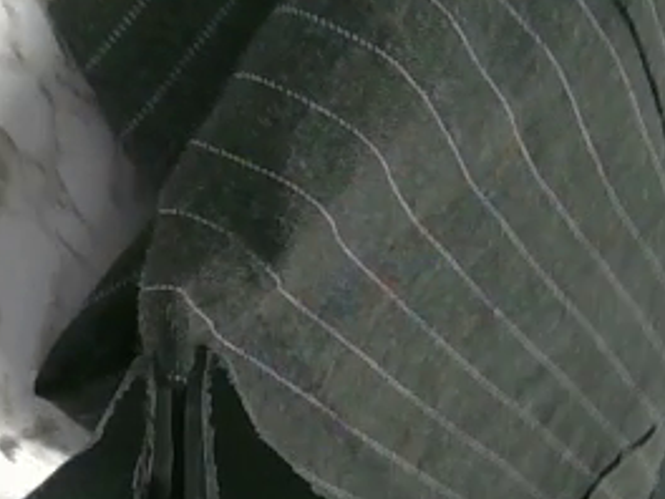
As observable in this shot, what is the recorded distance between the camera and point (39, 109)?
6.31 inches

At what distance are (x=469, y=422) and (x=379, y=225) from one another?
0.071 m

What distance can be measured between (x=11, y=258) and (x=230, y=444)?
0.077 metres

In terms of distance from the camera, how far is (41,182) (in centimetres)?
16.5

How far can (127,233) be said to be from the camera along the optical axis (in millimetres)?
184

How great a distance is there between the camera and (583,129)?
0.763 feet

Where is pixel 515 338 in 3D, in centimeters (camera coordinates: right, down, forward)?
(4.1, 2.1, 23.4)

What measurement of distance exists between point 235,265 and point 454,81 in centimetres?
5.9

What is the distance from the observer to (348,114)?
0.165 metres

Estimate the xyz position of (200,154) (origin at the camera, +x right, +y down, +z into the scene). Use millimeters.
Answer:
(-22, -15, 161)

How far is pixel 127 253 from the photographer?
0.185m

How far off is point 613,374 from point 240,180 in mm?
163

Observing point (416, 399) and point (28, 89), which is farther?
point (416, 399)

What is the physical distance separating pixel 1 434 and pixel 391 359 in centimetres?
7.6

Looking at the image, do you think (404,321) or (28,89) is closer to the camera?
(28,89)

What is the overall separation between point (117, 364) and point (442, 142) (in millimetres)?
73

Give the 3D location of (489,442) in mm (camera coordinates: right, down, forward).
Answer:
(36, 46, 240)

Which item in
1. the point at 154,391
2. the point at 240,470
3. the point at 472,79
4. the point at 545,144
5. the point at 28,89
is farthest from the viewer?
the point at 545,144

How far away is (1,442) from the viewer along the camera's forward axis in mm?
176

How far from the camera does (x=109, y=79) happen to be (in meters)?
0.167

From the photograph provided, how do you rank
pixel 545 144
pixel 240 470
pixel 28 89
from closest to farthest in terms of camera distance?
1. pixel 240 470
2. pixel 28 89
3. pixel 545 144

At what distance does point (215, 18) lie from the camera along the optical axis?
0.178 m

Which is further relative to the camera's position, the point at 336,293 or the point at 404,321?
the point at 404,321
